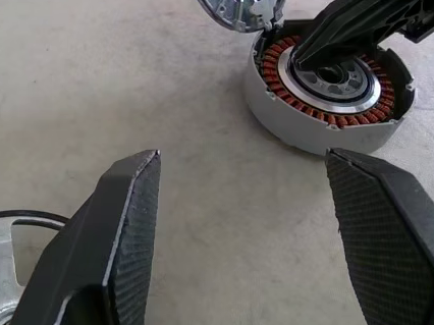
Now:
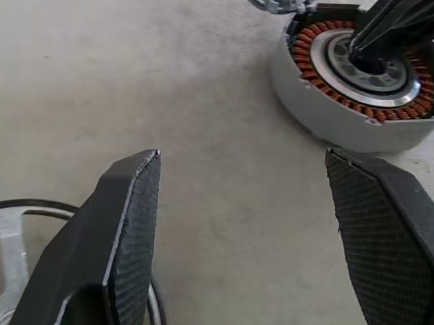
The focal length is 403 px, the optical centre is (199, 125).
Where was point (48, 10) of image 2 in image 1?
[35, 37]
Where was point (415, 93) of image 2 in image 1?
[375, 99]
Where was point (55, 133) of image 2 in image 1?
[43, 151]
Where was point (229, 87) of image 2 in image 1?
[205, 101]
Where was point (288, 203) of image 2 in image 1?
[260, 206]
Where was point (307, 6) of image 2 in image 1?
[273, 23]
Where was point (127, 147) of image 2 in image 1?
[110, 160]
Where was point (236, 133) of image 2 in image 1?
[211, 144]
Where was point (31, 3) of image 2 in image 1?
[19, 31]
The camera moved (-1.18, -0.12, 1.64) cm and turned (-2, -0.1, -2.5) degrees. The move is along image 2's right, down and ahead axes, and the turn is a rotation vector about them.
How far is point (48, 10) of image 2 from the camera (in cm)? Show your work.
Same point in image 1: (35, 37)
Lens distortion: small
Without the rotation = (35, 37) rotated by (2, 0.1, 2.5) degrees = (39, 15)
Disparity in x = 39 - 48 = -9 px, too small to triangulate
Depth ≈ 24.0 cm
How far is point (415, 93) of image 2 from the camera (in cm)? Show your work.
Same point in image 1: (375, 99)
Lens distortion: small
Without the rotation = (375, 99) rotated by (2, 0.1, 2.5) degrees = (378, 93)
Disparity in x = 378 - 415 = -37 px
Pixels from centre = 378 - 199 = 179 px
Depth = (focal length × move right - pixels from centre × move ahead) / disparity = (403 × (-1.18) - 179 × 1.64) / (-37) = (-475.54 - 293.56) / (-37) = -769.1 / (-37) = 20.8 cm
